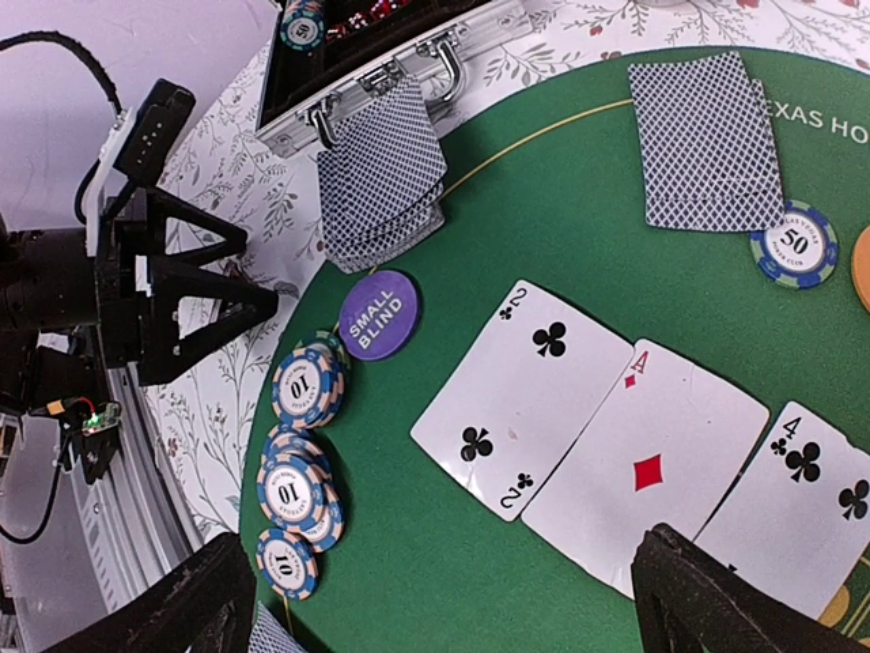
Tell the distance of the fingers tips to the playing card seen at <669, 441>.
Distance is 0.102 meters.
